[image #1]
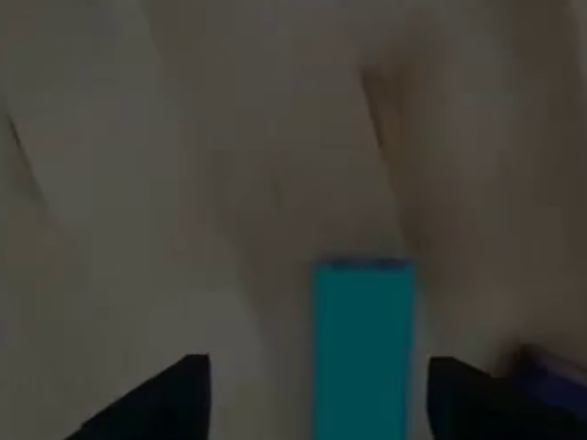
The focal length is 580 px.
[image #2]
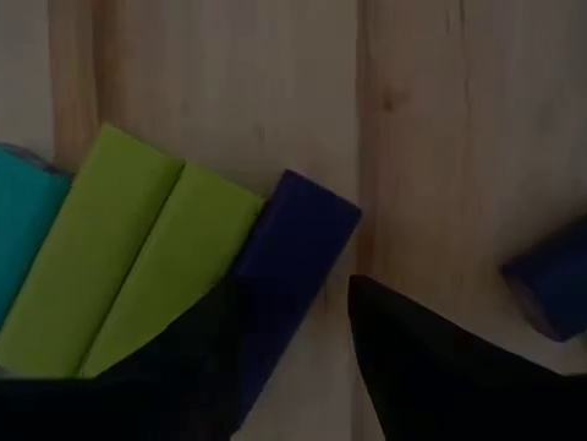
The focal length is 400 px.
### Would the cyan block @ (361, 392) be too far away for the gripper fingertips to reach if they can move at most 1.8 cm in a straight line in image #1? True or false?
True.

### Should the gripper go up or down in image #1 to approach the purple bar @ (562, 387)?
down

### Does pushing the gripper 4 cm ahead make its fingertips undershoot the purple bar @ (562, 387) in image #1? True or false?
False.

